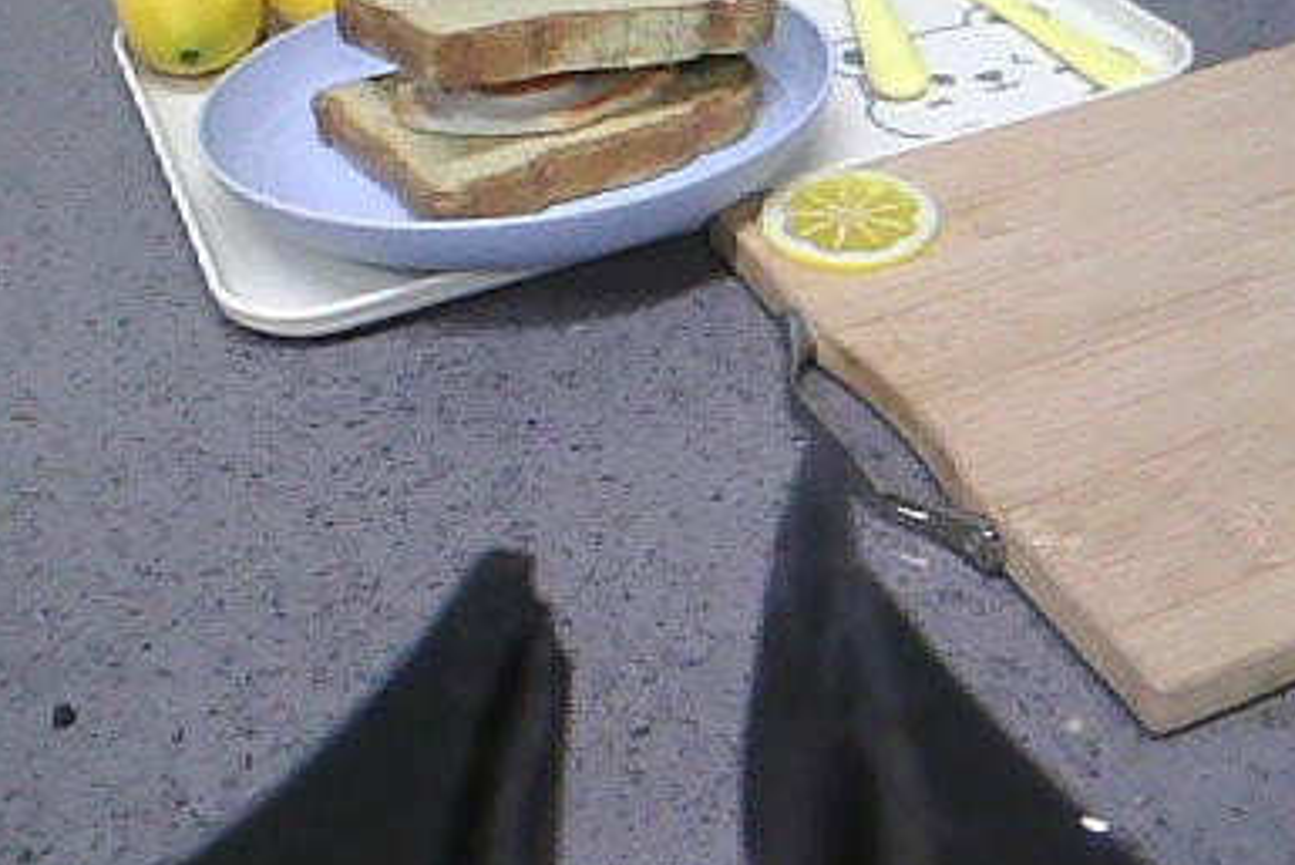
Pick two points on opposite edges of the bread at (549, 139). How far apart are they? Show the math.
Physical span: about 13.8 cm
Opposite edges: (347, 154), (747, 126)
Span in pixels = sqrt((747 - 347)^2 + (154 - 126)^2) = 401 px
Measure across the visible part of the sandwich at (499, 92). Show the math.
Physical span: about 15.9 cm
Opposite edges: (314, 111), (756, 67)
Span in pixels = sqrt((756 - 314)^2 + (111 - 67)^2) = 444 px
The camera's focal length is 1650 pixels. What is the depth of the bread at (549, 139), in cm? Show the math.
Distance = focal length * physical span / span in pixels = 1650 * 13.8 / 401 = 56.8 cm
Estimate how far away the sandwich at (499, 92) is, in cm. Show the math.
Distance = focal length * physical span / span in pixels = 1650 * 15.9 / 444 = 59.1 cm
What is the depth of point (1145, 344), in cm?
47.1
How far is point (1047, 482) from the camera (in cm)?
42.2
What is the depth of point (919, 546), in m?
0.43
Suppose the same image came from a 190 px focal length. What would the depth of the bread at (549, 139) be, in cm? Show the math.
Distance = focal length * physical span / span in pixels = 190 * 13.8 / 401 = 6.5 cm
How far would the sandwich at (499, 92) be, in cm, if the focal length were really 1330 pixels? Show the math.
Distance = focal length * physical span / span in pixels = 1330 * 15.9 / 444 = 47.6 cm
